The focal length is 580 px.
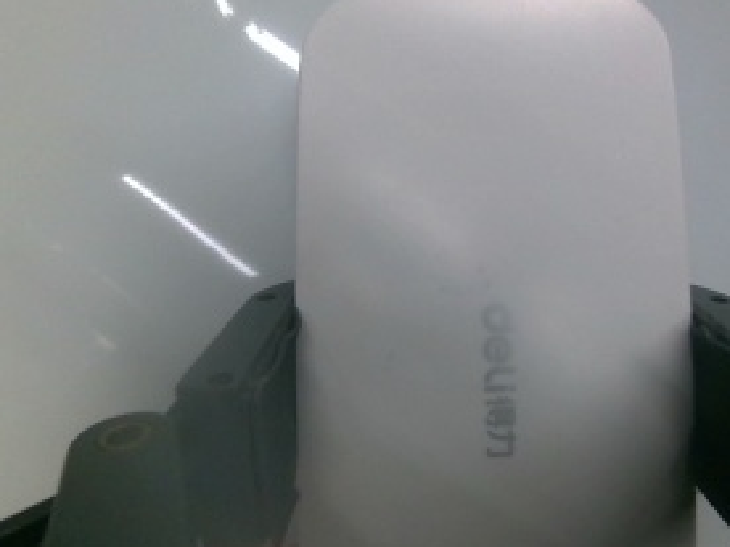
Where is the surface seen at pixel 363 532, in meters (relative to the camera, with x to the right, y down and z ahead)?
(0.000, 0.038, 0.084)

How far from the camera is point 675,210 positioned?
0.08 m

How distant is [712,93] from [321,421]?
0.10 metres

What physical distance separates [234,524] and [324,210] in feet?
0.15

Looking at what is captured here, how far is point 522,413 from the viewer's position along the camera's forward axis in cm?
8.1

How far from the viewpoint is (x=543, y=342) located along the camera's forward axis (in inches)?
3.20

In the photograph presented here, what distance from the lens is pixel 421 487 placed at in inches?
3.25

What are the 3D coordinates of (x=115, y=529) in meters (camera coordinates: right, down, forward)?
(-0.022, 0.023, 0.054)

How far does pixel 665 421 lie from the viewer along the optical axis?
3.14 inches

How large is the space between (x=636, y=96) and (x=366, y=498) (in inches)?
2.89

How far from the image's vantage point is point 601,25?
0.09 metres

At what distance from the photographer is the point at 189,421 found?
7.2cm

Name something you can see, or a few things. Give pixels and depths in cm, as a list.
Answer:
- eraser (487, 297): 8.3 cm

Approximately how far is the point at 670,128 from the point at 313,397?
6.8 cm

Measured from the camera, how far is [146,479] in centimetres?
6.0
